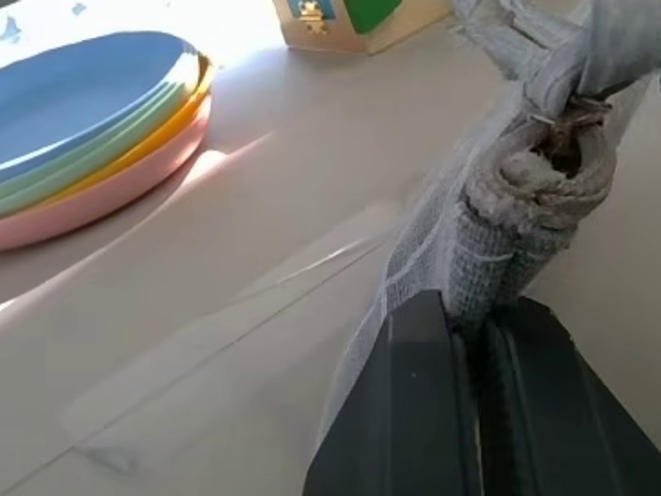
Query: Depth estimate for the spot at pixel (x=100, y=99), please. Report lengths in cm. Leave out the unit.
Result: 47.4
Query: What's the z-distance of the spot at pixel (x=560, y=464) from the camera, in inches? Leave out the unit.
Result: 2.4
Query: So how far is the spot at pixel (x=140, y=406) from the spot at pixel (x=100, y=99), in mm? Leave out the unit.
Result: 280
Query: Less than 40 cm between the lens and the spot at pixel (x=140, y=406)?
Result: Yes.
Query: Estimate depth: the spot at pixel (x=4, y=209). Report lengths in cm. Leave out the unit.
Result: 38.4
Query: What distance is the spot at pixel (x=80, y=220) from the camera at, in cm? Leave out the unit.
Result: 39.7
